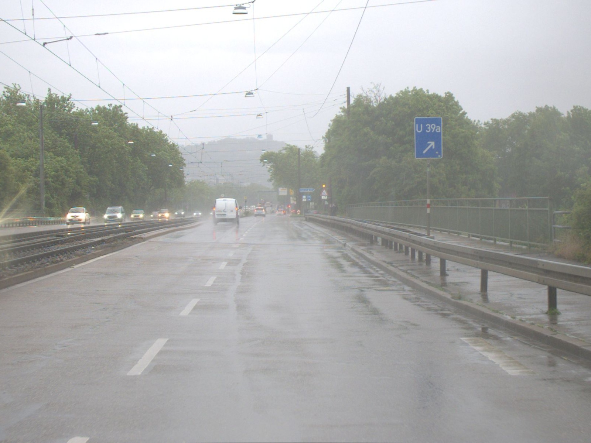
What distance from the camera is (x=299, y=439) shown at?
8.09 metres

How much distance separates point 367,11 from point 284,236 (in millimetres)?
5195

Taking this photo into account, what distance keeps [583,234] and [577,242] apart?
2.31m

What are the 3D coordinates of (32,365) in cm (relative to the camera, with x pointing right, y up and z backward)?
(-241, -131, -1159)

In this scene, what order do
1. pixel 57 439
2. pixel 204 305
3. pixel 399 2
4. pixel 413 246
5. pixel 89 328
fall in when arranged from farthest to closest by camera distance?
pixel 413 246 → pixel 399 2 → pixel 204 305 → pixel 89 328 → pixel 57 439

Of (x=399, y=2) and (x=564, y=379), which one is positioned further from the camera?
(x=399, y=2)

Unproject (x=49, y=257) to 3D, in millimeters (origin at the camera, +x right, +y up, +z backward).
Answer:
(-5909, -873, -30400)

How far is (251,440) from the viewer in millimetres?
7996

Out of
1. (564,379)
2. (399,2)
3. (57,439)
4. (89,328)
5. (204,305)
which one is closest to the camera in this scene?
(57,439)

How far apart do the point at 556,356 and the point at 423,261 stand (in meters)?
14.9

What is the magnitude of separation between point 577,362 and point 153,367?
405 cm

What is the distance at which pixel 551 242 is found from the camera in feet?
97.3

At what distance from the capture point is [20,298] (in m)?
19.4

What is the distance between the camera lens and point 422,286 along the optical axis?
27700 millimetres

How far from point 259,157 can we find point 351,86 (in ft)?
8.25

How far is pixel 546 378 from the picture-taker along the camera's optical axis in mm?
11007

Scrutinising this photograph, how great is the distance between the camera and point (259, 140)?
27.7m

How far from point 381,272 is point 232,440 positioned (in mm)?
19845

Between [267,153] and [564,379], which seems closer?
[564,379]

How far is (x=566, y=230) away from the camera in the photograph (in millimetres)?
30260

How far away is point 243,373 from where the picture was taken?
36.3 ft

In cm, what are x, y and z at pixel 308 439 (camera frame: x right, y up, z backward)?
(8, -139, -812)

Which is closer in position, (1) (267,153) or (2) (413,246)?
(1) (267,153)
